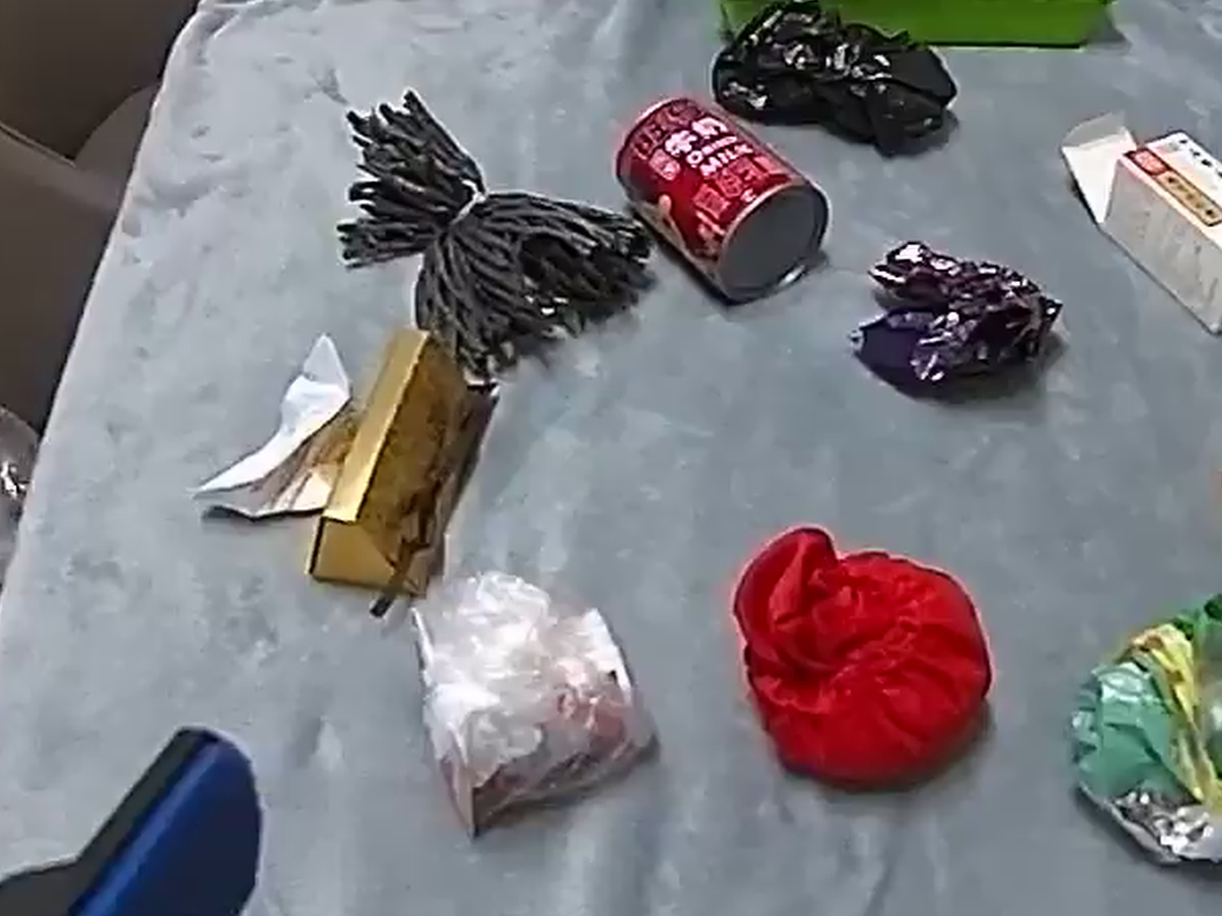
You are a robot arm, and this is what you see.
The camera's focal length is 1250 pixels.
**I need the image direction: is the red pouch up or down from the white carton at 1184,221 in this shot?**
down

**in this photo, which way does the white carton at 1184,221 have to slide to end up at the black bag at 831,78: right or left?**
left

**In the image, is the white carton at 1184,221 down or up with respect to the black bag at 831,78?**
down

